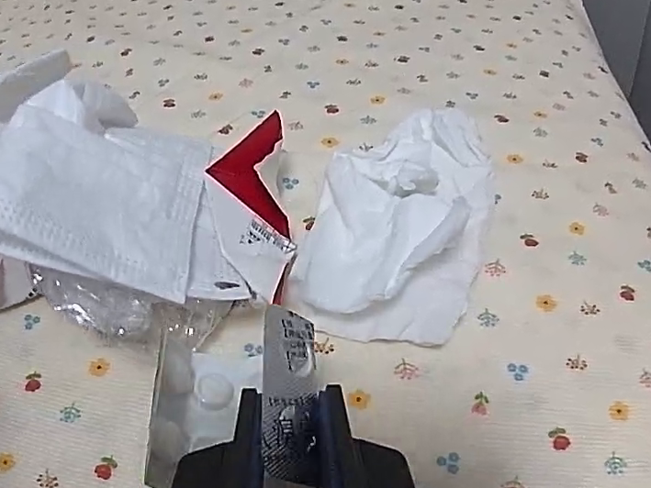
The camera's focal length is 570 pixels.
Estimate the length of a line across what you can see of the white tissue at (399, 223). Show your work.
Physical span ≈ 6.7 cm
Edges: (320, 200), (479, 248)
Span in pixels = √((479 − 320)² + (248 − 200)²) = 166 px
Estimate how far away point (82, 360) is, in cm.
18.9
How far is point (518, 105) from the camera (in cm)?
28.4
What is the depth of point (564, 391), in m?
0.168
